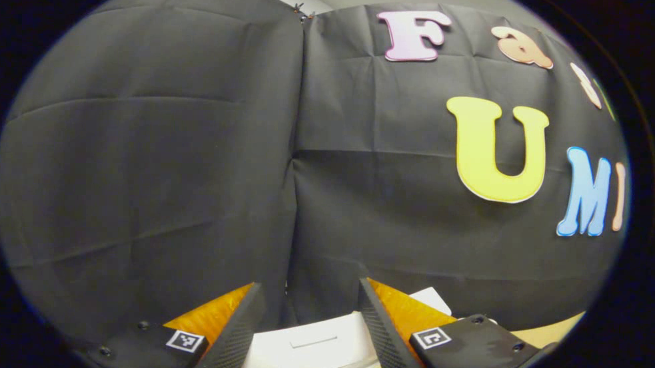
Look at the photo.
What depth does the camera see point (x=355, y=251) at?
A. 25.2 cm
B. 65.9 cm
C. 40.8 cm
B

What depth does the camera see point (x=282, y=73) at?
A. 32.0 cm
B. 69.9 cm
C. 152.8 cm
B

What depth does the camera see point (x=327, y=222) at?
A. 71.0 cm
B. 149.4 cm
A

What depth does the camera see point (x=308, y=347) at?
A. 9.8 cm
B. 1.2 cm
C. 2.4 cm
D. 4.9 cm
A

